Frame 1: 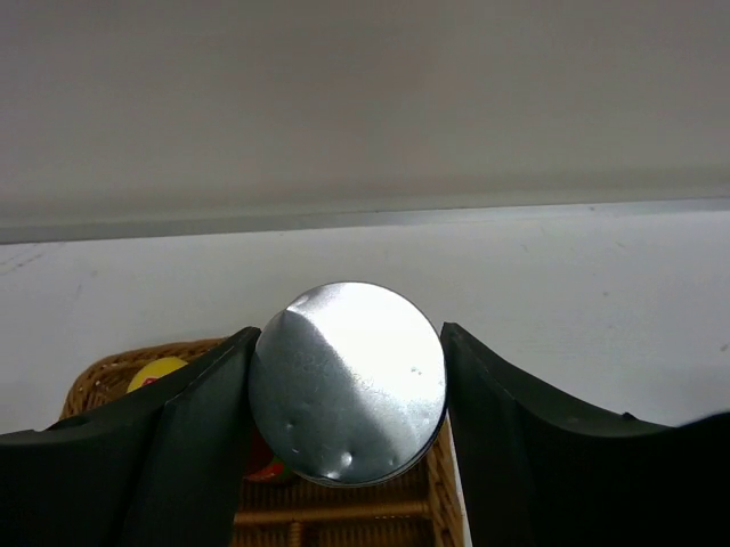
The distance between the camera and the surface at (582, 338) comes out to 382 mm.
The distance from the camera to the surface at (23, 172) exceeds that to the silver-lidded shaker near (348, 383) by 337 mm.
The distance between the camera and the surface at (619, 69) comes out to 333 mm.
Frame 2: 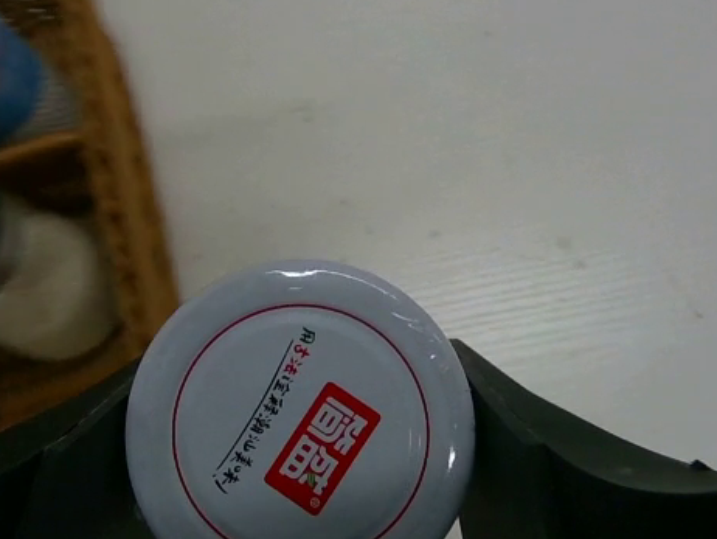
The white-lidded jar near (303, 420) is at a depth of 98 mm.
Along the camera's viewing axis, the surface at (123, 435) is 103 mm out.
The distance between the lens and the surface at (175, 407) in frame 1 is 82 mm.
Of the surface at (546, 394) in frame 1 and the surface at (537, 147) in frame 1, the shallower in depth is the surface at (546, 394) in frame 1.
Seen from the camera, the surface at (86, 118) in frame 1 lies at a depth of 394 mm.
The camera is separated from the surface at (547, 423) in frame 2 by 92 mm.
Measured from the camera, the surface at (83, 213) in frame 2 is 295 mm away.
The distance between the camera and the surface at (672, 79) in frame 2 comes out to 318 mm.
